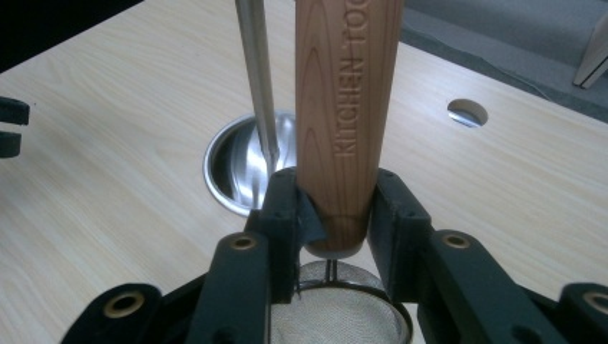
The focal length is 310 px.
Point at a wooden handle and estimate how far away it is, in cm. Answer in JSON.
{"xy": [347, 29], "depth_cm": 6.9}
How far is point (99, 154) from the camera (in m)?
0.361
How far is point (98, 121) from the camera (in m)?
0.389
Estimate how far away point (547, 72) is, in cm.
153.2
